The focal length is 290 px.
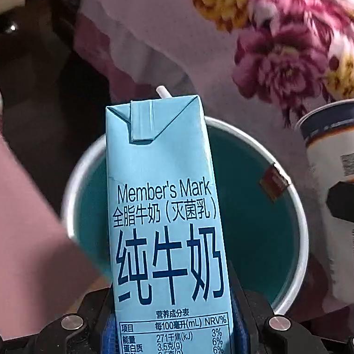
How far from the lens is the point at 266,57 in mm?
311

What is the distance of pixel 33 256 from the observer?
0.494ft

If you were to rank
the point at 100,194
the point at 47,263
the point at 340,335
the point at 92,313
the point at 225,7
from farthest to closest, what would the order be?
1. the point at 340,335
2. the point at 225,7
3. the point at 100,194
4. the point at 47,263
5. the point at 92,313

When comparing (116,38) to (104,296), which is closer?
(104,296)

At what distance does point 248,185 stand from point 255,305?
0.840 ft

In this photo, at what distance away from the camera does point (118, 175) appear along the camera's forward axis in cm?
9.8

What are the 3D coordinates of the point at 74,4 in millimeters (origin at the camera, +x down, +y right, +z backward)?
(-372, -213, -502)

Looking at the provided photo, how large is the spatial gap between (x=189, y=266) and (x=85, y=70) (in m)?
0.982

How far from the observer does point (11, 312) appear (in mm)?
131

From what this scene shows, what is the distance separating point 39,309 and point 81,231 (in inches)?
4.06

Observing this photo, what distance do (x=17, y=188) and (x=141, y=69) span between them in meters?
0.374

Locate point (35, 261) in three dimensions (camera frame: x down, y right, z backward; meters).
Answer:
(0.049, -0.084, -0.150)

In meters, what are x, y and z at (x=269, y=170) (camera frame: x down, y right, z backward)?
(-0.008, 0.101, -0.303)

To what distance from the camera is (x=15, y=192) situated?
0.545 feet

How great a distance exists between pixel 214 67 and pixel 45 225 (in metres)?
0.302

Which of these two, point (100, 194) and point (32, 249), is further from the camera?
point (100, 194)

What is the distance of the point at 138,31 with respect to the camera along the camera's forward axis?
423mm

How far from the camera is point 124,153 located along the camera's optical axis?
10.1 centimetres

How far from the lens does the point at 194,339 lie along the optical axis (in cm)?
7.8

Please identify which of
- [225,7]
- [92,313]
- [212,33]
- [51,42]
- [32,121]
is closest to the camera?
[92,313]

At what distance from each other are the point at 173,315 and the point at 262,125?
12.86 inches

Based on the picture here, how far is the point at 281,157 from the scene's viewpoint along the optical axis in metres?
0.370

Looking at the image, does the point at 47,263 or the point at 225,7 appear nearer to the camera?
the point at 47,263
